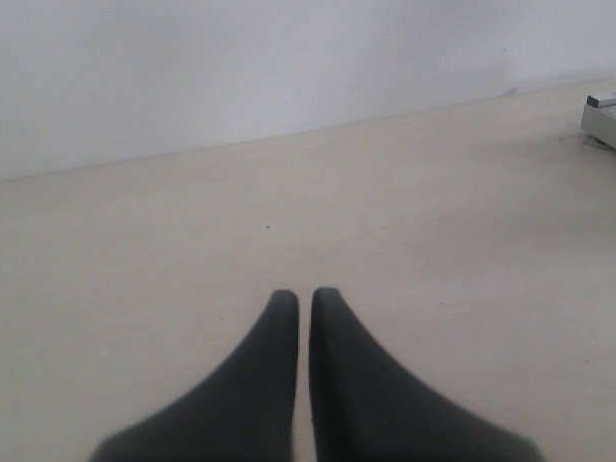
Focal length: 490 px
Along the viewing direction, how far away is point x=589, y=259 in centimeters? Number only. -> 39.7
Quick one: depth of point x=27, y=220 in centimeters? Number only. -> 58.5
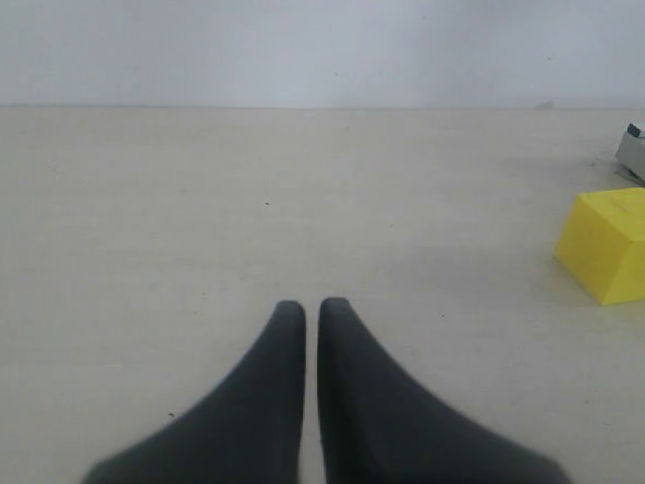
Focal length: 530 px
Along the viewing direction, how far away is point x=349, y=366 in centimeters? Number only. -> 8.7
Quick one: depth of point x=301, y=125 in centimeters? Number only. -> 63.5
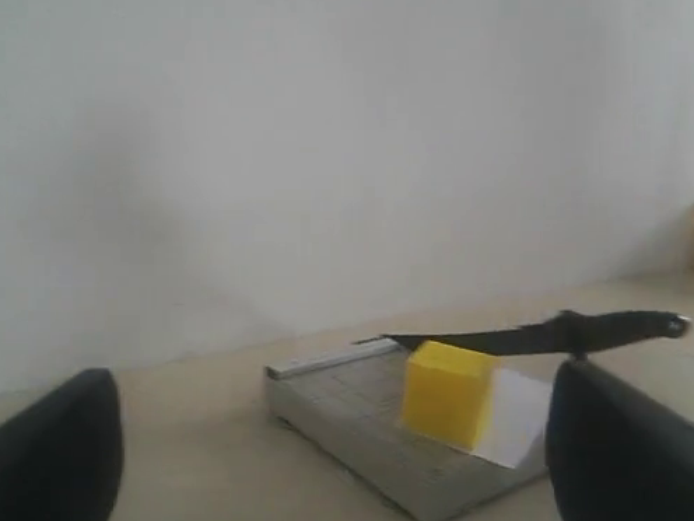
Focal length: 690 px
Along the viewing direction, how far away is point x=535, y=150 in centimeters? Number only. -> 102.7
Quick one: depth of point x=204, y=125 in centimeters? Number only. -> 71.8
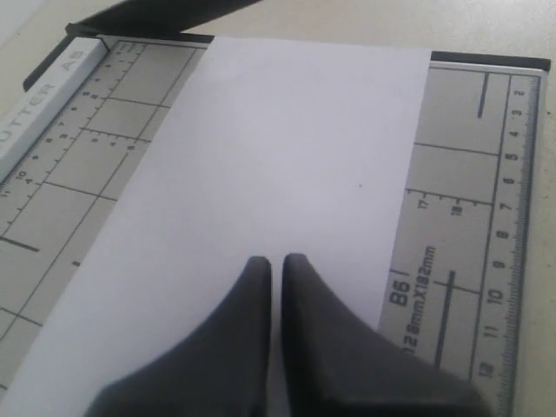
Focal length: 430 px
Along the viewing direction, how far away is point x=404, y=315 in centimeters? Number only. -> 12.0
Quick one: depth of point x=95, y=304 in centimeters? Number only. -> 14.4
